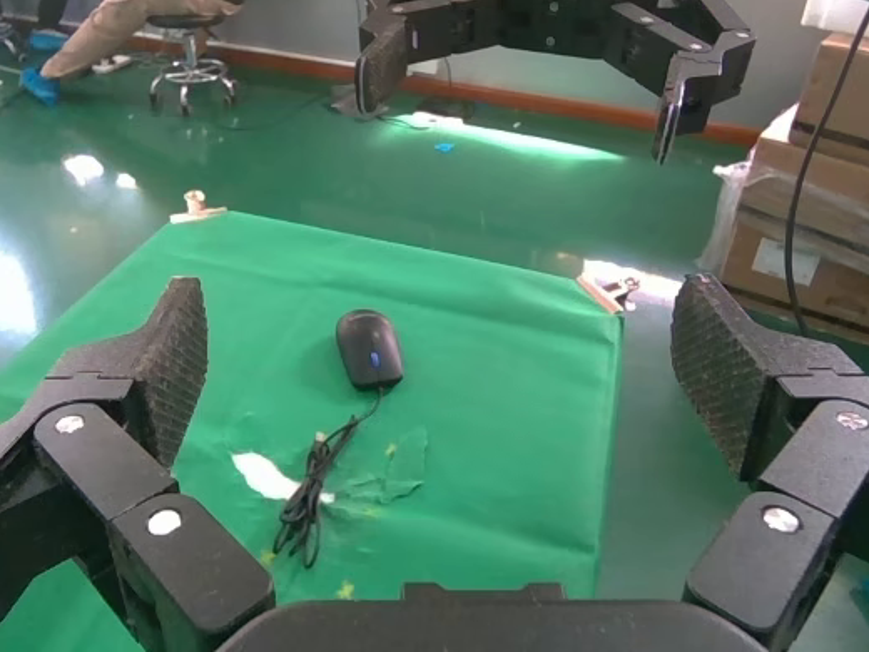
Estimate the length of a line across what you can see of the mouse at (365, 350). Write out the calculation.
Real size ≈ 5.7 cm
Opposite edges: (342, 356), (398, 342)
Size in pixels = √((398 - 342)² + (356 - 342)²) = 58 px
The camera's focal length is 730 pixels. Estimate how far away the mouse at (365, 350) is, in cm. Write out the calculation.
Depth = focal length × real size / size in pixels = 730 × 5.7 / 58 = 71.7 cm
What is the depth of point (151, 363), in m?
0.123
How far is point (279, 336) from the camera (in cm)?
75.8
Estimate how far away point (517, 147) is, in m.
2.903
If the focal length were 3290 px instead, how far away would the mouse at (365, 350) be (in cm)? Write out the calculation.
Depth = focal length × real size / size in pixels = 3290 × 5.7 / 58 = 323.3 cm
